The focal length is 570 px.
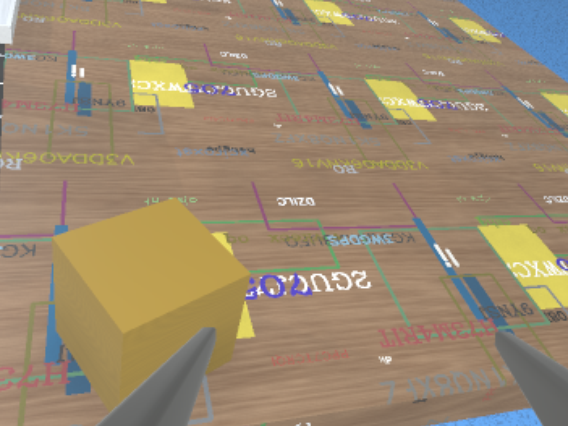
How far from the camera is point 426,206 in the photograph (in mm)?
384

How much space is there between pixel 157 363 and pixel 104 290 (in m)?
0.036

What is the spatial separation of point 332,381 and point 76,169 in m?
0.195

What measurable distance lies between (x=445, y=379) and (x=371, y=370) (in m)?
0.037

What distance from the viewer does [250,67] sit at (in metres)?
0.501

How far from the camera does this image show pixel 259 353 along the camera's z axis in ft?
0.864

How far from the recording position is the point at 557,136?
51.9 cm

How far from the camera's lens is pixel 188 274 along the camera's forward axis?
0.218m

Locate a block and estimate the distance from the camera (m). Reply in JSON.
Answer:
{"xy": [143, 293], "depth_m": 0.207}

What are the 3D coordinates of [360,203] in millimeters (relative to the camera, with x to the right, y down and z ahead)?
(50, -6, 371)

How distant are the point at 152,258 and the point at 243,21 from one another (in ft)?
1.388

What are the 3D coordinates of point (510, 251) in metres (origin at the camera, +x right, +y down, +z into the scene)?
(0.146, 0.025, 0.362)

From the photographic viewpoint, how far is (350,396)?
0.837 feet

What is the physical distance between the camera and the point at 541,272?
351 millimetres

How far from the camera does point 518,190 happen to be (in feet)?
1.398
